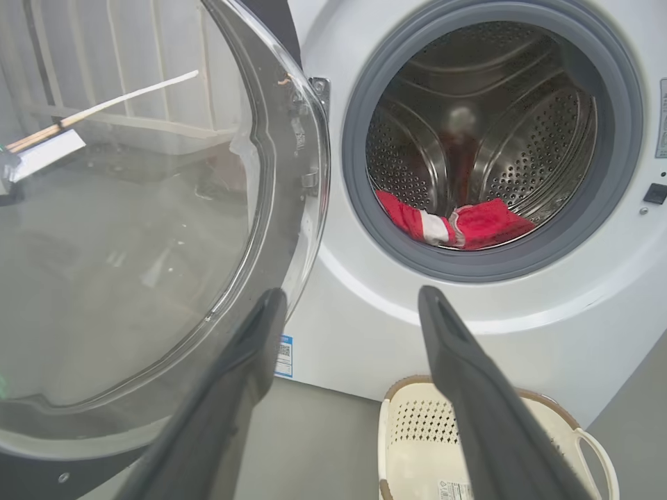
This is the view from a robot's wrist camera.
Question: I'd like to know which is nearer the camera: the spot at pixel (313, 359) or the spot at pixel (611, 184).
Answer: spot at pixel (611, 184)

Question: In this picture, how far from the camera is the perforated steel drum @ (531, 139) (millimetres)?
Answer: 689

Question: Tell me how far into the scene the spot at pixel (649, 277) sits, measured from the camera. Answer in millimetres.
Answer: 390

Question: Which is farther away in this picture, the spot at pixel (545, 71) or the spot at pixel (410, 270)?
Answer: spot at pixel (545, 71)

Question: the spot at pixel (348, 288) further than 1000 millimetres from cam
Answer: no

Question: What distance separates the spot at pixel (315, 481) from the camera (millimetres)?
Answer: 520

